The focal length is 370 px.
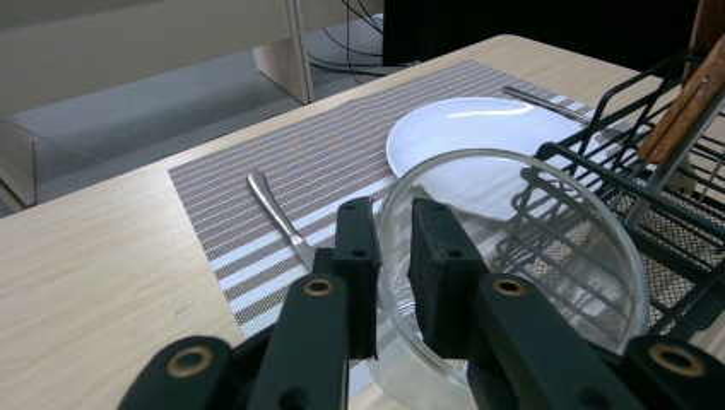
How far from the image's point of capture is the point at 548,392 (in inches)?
1.92

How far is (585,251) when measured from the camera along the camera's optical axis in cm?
14.2

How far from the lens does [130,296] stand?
0.897 feet

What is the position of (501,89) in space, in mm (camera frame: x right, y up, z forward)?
(181, 151, 478)

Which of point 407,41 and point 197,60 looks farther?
point 407,41

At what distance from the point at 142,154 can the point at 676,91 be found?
174.3 centimetres

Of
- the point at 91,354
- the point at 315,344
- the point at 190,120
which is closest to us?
the point at 315,344

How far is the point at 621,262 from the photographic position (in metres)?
0.116

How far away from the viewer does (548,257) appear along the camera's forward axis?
0.166 m

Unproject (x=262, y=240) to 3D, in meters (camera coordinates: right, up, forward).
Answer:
(-0.082, -0.028, 0.307)

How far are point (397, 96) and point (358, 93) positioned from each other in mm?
53

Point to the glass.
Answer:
(529, 257)

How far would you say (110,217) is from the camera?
1.108 feet

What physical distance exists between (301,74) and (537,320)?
5.971 ft

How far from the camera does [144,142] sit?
5.438ft

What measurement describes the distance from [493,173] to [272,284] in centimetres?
18.2

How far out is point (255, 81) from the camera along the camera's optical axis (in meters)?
2.082

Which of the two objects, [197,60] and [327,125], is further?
[197,60]
